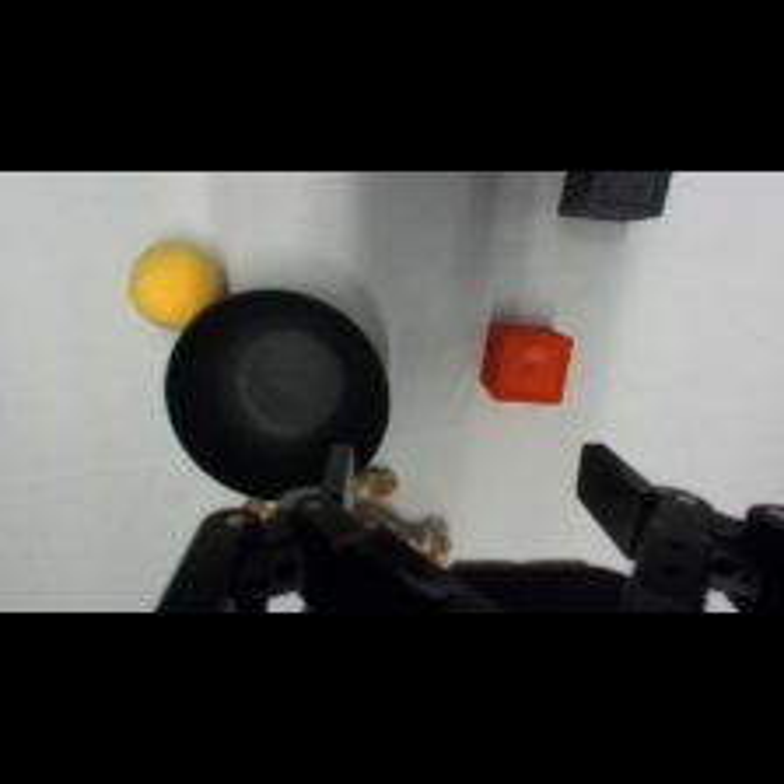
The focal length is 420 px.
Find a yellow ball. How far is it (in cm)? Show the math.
Pixel: (176, 281)
Opposite edges: (142, 314), (204, 252)
Apparent size = √((204 - 142)² + (314 - 252)²) = 88 px
Physical size ≈ 6.5 cm
Depth = focal length · physical size / apparent size = 420 · 6.5 / 88 = 31.0 cm
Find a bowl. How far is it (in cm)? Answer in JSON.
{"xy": [274, 390], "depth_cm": 38.5}
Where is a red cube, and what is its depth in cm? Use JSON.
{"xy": [526, 362], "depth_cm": 33.4}
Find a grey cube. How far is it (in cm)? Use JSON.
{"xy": [614, 194], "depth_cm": 29.3}
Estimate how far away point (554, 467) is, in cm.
41.4
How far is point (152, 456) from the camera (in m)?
0.406
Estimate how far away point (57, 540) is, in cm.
43.1
